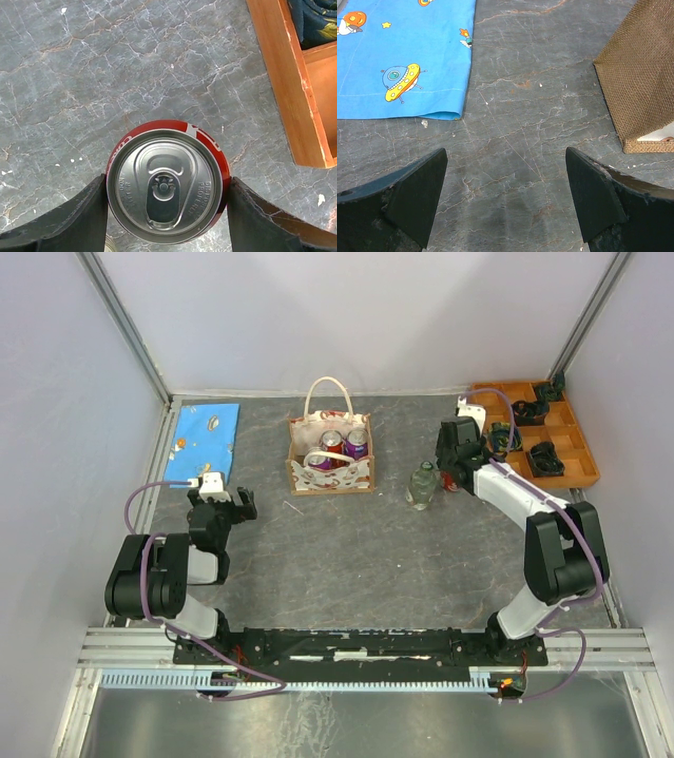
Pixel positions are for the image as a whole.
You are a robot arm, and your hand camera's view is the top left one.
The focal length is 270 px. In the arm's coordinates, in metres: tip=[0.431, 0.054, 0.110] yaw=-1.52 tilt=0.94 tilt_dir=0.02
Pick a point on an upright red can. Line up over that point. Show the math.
Upright red can: pixel (165, 190)
Going straight down, the gripper lands at: (169, 186)
Offset right in the picture ≈ -0.003 m
Offset up in the picture ≈ 0.000 m
Picture right, in the arm's axes = (cos(yaw), sin(yaw)) = (cos(-1.52), sin(-1.52)) = (0.051, -0.999)
Picture up, in the arm's axes = (-sin(yaw), cos(yaw)) = (0.999, 0.051)
Move = offset right · picture right + offset up · picture up = -0.003 · (0.051, -0.999) + 0.000 · (0.999, 0.051) = (0.000, 0.003) m
Goal = tip + move = (0.431, 0.054) + (0.000, 0.003) = (0.431, 0.057) m
Distance to move = √(0.000² + 0.003²) = 0.003 m
Lined up before the move (within 0.02 m)? 0.003 < 0.02, so yes
